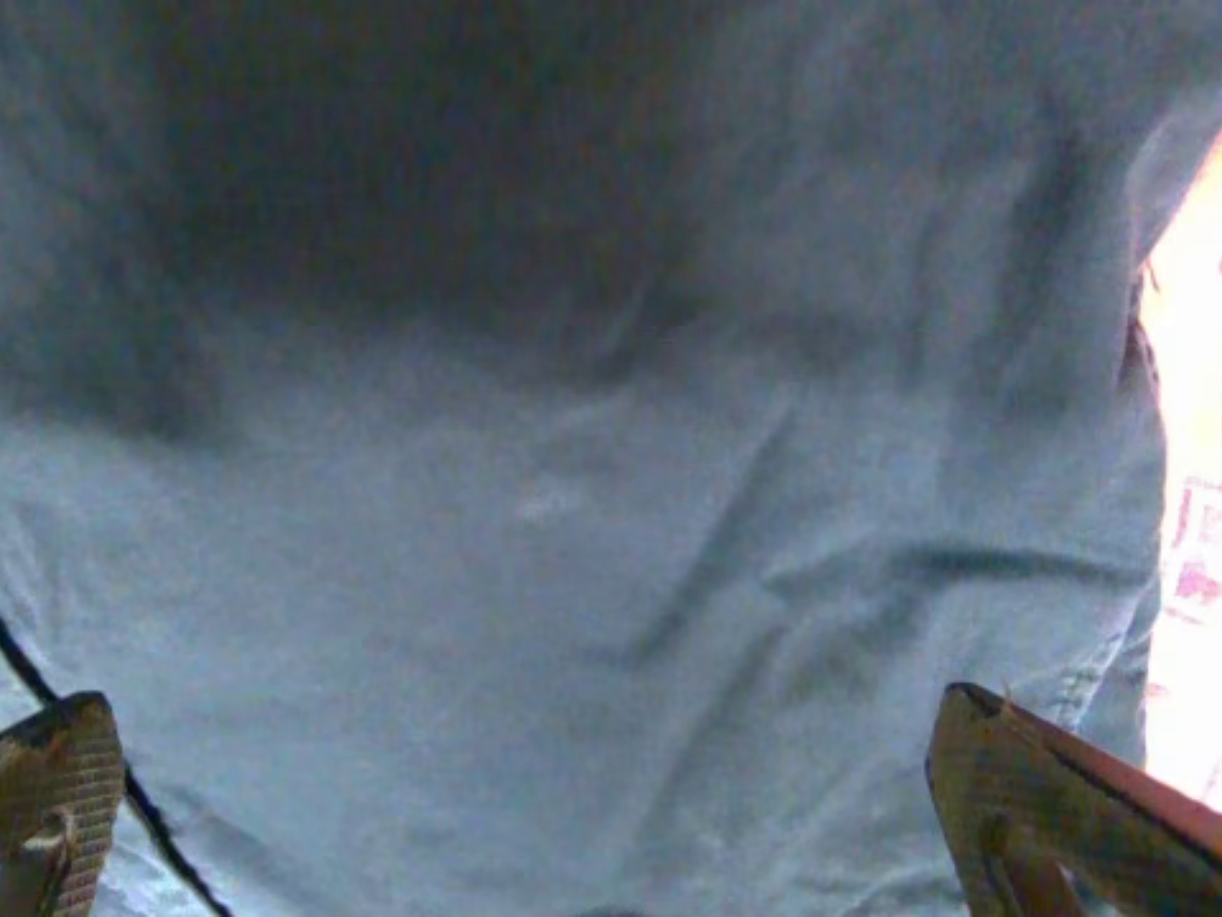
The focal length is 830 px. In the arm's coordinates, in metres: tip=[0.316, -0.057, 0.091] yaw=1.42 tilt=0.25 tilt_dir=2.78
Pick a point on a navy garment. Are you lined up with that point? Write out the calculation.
Navy garment: at (482, 380)
Going straight down, the gripper lands at: (495, 520)
Offset right in the image ≈ -0.003 m
Offset up in the image ≈ 0.034 m
Image right, in the arm's axes = (cos(yaw), sin(yaw)) = (cos(1.42), sin(1.42)) = (0.150, 0.989)
Image up, in the arm's axes = (-sin(yaw), cos(yaw)) = (-0.989, 0.150)
Move = offset right × image right + offset up × image up = -0.003 × (0.150, 0.989) + 0.034 × (-0.989, 0.150) = (-0.034, 0.002) m
Target = tip + move = (0.316, -0.057) + (-0.034, 0.002) = (0.282, -0.055) m
Distance to move = √((-0.034)² + 0.002²) = 0.034 m
Lined up (within 0.02 m)? 0.034 ≥ 0.02, so no
